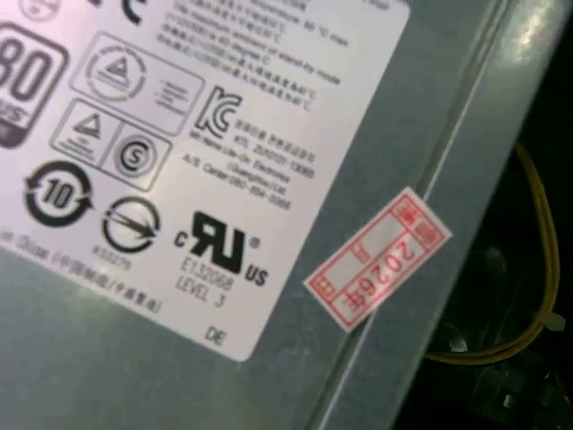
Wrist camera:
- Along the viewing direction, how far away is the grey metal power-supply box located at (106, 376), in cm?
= 3.5
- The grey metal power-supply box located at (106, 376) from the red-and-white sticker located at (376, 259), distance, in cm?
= 3.0
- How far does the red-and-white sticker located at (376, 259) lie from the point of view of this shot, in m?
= 0.037
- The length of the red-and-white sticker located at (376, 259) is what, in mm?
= 15
